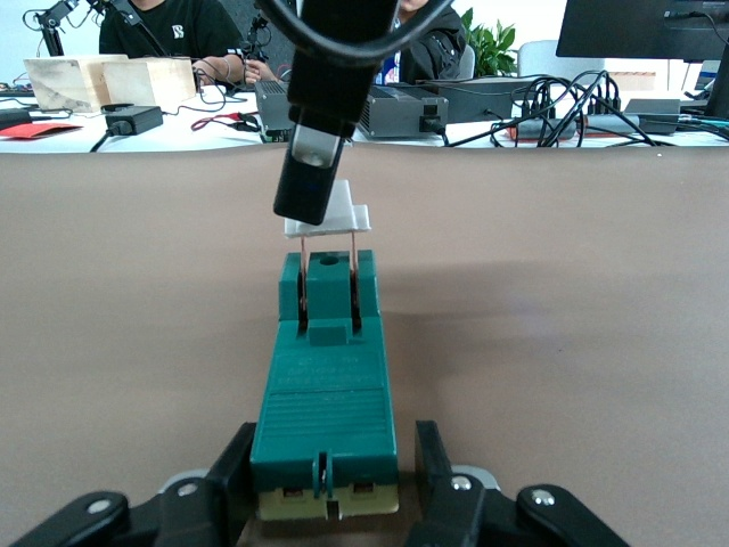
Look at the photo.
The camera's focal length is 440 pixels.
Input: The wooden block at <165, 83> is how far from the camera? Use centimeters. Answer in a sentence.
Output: Relative to the camera, the wooden block at <165, 83> sits at a depth of 92.3 cm.
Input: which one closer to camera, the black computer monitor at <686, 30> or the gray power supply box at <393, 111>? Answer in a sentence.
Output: The black computer monitor at <686, 30> and the gray power supply box at <393, 111> differ in depth, and the closer of them is the gray power supply box.
